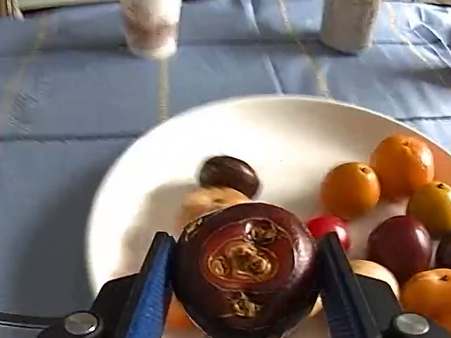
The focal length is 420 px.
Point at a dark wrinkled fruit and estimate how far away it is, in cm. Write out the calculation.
Position in the image: (234, 172)
Endpoints: (201, 167), (259, 182)
Span in pixels = sqrt((259 - 201)^2 + (182 - 167)^2) = 60 px
Real span ≈ 3.7 cm
Depth = focal length * real span / span in pixels = 420 * 3.7 / 60 = 25.9 cm
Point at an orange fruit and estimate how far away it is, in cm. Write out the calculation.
Position in the image: (348, 191)
Endpoints: (322, 201), (378, 179)
Span in pixels = sqrt((378 - 322)^2 + (201 - 179)^2) = 60 px
Real span ≈ 3.8 cm
Depth = focal length * real span / span in pixels = 420 * 3.8 / 60 = 26.6 cm
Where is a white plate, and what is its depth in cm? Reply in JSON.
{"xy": [291, 138], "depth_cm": 32.9}
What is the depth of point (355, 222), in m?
0.273
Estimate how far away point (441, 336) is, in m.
0.071
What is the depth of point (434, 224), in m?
0.243
